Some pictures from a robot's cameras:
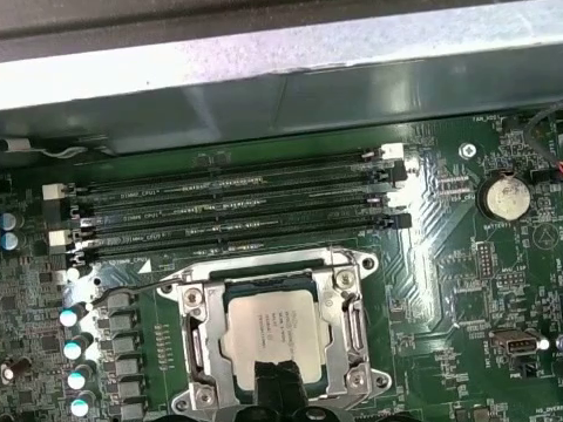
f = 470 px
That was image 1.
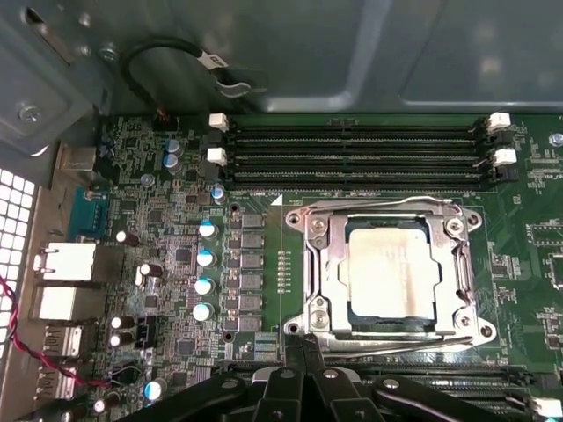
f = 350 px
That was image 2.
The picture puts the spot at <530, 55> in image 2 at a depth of 6.1 inches.
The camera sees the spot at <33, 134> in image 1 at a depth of 6.3 inches.
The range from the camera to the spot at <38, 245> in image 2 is 6.1 inches.
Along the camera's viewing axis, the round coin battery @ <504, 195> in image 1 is 8.5 inches out.
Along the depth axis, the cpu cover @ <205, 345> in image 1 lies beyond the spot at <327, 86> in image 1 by 3.1 inches.
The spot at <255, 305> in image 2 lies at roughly 6.7 inches from the camera.
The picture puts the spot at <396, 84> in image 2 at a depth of 6.9 inches.
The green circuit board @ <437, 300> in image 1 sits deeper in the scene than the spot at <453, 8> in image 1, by 6.1 inches.
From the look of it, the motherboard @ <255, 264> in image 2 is 6.9 inches from the camera.
